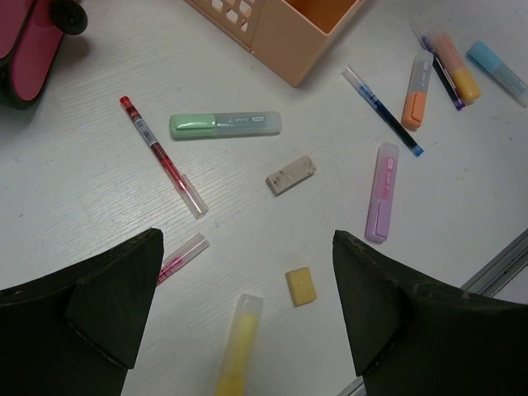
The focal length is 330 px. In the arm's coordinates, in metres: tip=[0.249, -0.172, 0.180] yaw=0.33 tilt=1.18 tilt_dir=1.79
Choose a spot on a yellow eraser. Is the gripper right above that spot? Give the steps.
Yellow eraser: at (300, 286)
Spot straight below the gripper: (206, 266)
Offset right in the picture ~ 0.092 m
Offset up in the picture ~ -0.019 m
Picture right, in the arm's axes = (cos(yaw), sin(yaw)) = (cos(0.33), sin(0.33)) = (0.946, 0.324)
Picture up, in the arm's axes = (-sin(yaw), cos(yaw)) = (-0.324, 0.946)
Move = offset right * picture right + offset up * picture up = 0.092 * (0.946, 0.324) + (-0.019) * (-0.324, 0.946) = (0.093, 0.012) m
Target = tip + move = (0.249, -0.172) + (0.093, 0.012) = (0.342, -0.160) m
Length of the move = sqrt(0.093**2 + 0.012**2) = 0.094 m
Lined up (within 0.02 m)? 0.094 >= 0.02, so no
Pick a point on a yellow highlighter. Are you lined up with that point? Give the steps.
Yellow highlighter: at (239, 346)
Spot straight below the gripper: (206, 266)
Offset right in the picture ~ 0.033 m
Offset up in the picture ~ -0.073 m
Picture right, in the arm's axes = (cos(yaw), sin(yaw)) = (cos(0.33), sin(0.33)) = (0.946, 0.324)
Picture up, in the arm's axes = (-sin(yaw), cos(yaw)) = (-0.324, 0.946)
Move = offset right * picture right + offset up * picture up = 0.033 * (0.946, 0.324) + (-0.073) * (-0.324, 0.946) = (0.055, -0.058) m
Target = tip + move = (0.249, -0.172) + (0.055, -0.058) = (0.304, -0.230) m
Length of the move = sqrt(0.055**2 + (-0.058)**2) = 0.080 m
Lined up (within 0.02 m)? 0.080 >= 0.02, so no
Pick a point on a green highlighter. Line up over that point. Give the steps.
Green highlighter: at (225, 124)
Spot straight below the gripper: (206, 266)
Offset right in the picture ~ 0.012 m
Offset up in the picture ~ 0.143 m
Picture right, in the arm's axes = (cos(yaw), sin(yaw)) = (cos(0.33), sin(0.33)) = (0.946, 0.324)
Picture up, in the arm's axes = (-sin(yaw), cos(yaw)) = (-0.324, 0.946)
Move = offset right * picture right + offset up * picture up = 0.012 * (0.946, 0.324) + 0.143 * (-0.324, 0.946) = (-0.035, 0.139) m
Target = tip + move = (0.249, -0.172) + (-0.035, 0.139) = (0.214, -0.033) m
Length of the move = sqrt((-0.035)**2 + 0.139**2) = 0.143 m
Already lined up (within 0.02 m)? 0.143 >= 0.02, so no
